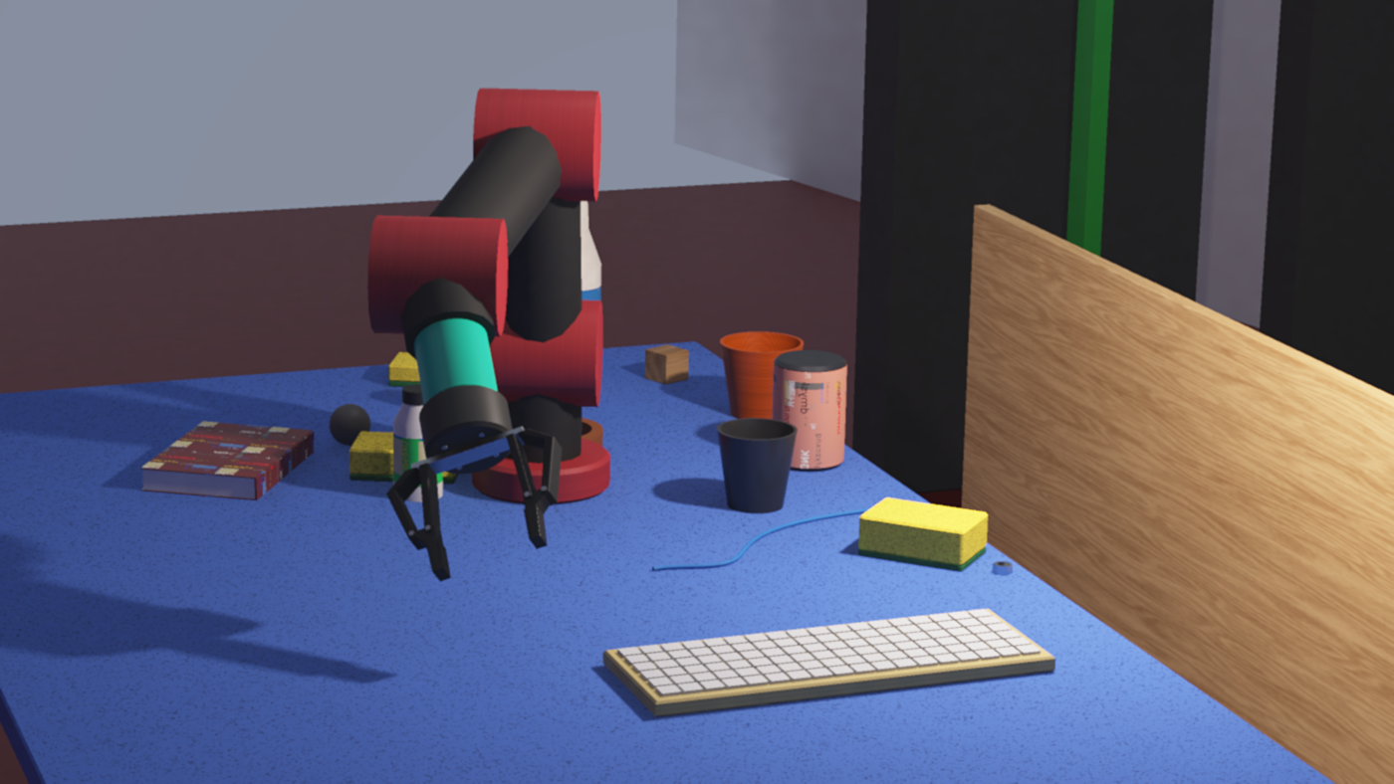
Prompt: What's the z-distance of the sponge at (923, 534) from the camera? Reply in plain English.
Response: The camera is 3.05 m from the sponge at (923, 534).

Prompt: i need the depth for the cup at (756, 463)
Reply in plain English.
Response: Depth: 3.18 m.

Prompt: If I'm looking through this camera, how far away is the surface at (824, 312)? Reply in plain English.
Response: Roughly 6.96 m.

